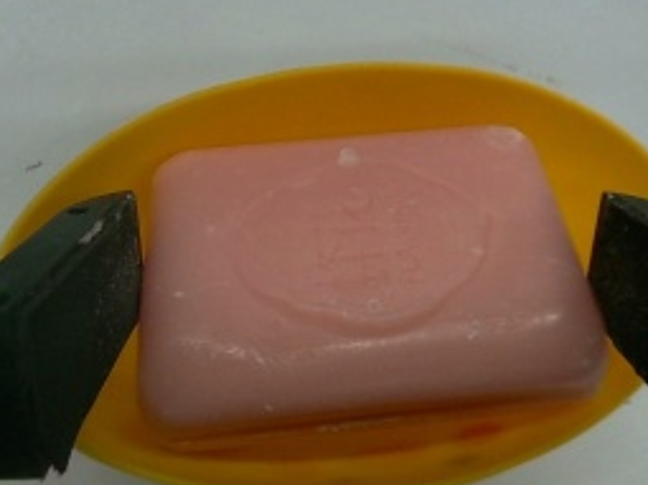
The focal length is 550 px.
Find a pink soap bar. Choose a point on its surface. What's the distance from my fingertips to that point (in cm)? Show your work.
Where the fingertips would meet: pixel (362, 222), depth ≈ 11.2 cm
Pink soap bar: pixel (367, 290), depth ≈ 9.6 cm
Ahead = object depth − fingertip depth = 9.6 − 11.2 = -1.6 cm
Right of the fingertips ≈ -0.1 cm
Down from the fingertips ≈ 1.1 cm
Straight-line distance = √(ahead² + right² + down²) = √((-1.6)² + (-0.1)² + 1.1²) = 1.9 cm
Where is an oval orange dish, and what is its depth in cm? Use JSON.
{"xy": [423, 453], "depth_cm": 9.5}
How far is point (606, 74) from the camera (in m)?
0.18
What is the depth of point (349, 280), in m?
0.10
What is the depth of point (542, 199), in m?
0.10
